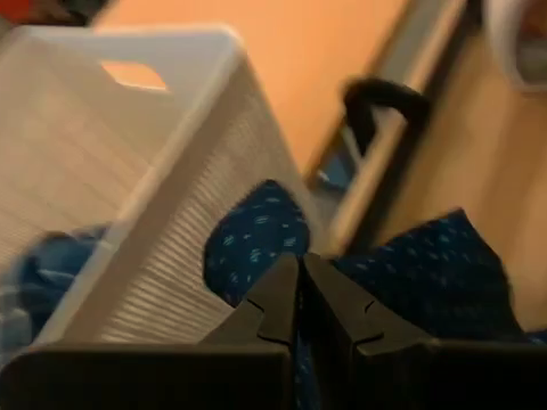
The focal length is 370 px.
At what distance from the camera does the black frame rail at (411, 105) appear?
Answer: about 34.5 cm
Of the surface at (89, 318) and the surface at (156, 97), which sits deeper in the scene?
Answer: the surface at (156, 97)
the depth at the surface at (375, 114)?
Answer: about 39.6 cm
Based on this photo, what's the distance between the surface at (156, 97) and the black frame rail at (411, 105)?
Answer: about 22.8 cm
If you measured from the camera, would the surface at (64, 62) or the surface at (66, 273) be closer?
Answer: the surface at (66, 273)
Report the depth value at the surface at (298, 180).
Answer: about 26.8 cm
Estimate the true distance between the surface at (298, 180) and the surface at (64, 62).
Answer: about 24.9 cm
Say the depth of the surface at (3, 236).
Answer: about 36.5 cm
